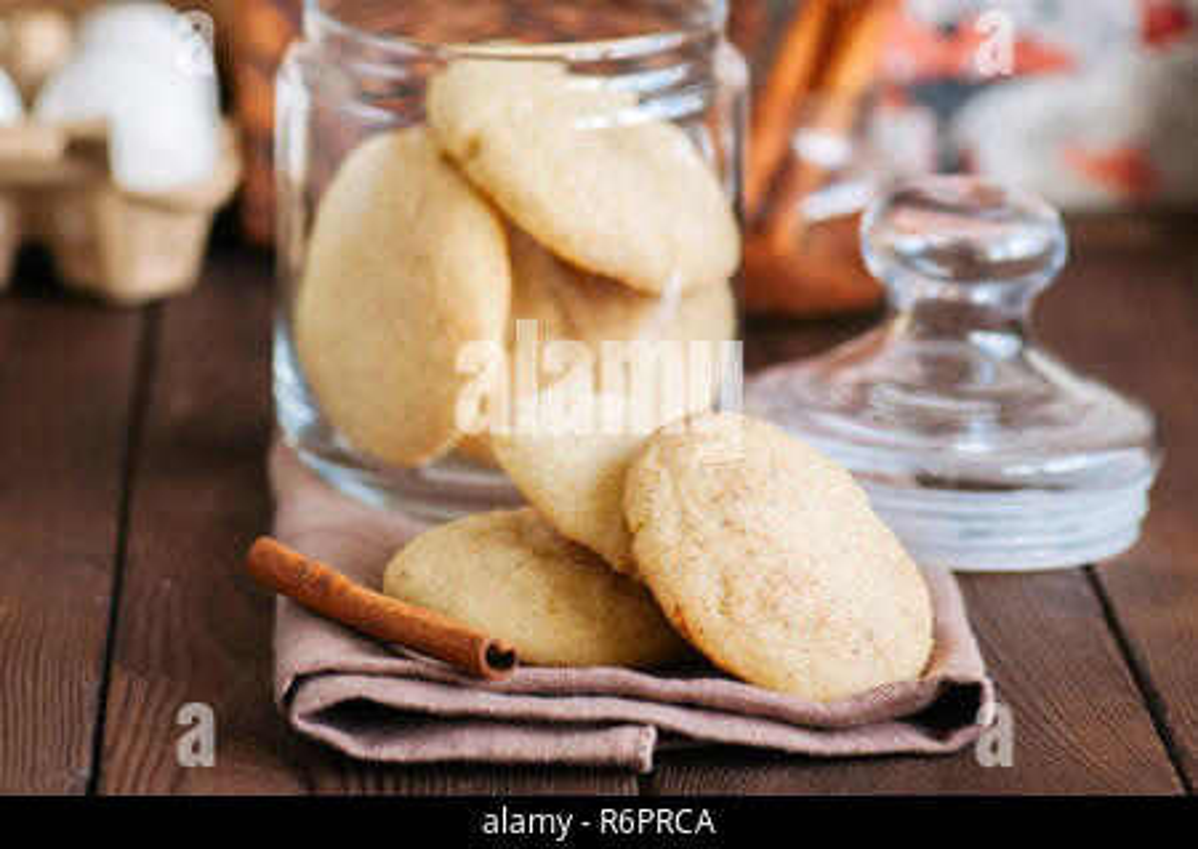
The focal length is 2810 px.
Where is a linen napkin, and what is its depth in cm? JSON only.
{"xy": [568, 698], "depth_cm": 62.7}
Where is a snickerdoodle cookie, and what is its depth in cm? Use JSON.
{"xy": [398, 296], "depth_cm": 71.7}
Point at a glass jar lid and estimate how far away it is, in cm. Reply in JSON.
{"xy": [970, 395], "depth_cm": 73.7}
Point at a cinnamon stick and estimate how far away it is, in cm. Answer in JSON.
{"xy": [376, 610], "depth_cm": 64.4}
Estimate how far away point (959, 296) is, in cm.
74.4
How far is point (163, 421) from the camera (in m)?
0.833
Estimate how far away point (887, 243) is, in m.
0.738
